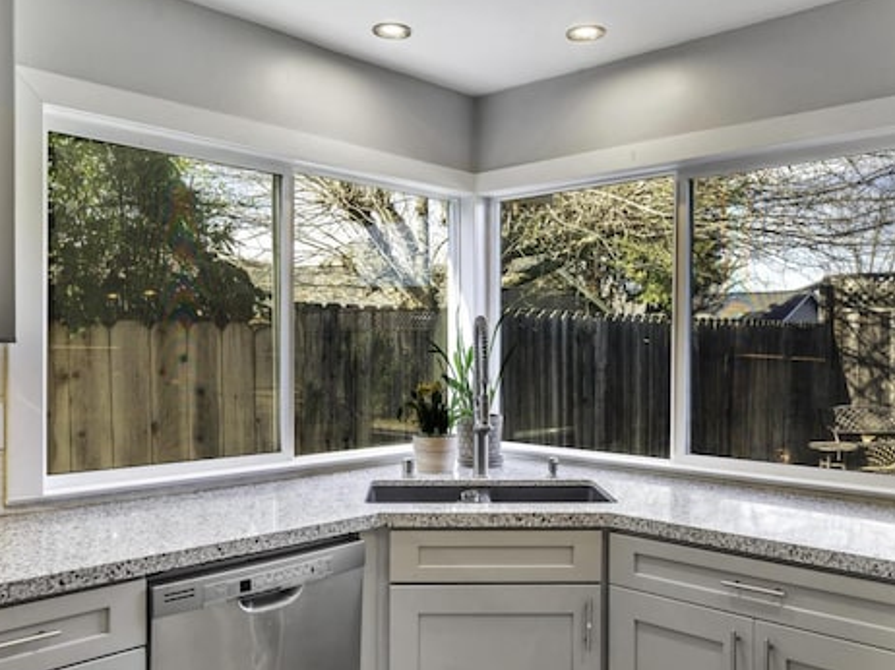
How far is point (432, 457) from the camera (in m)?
2.785
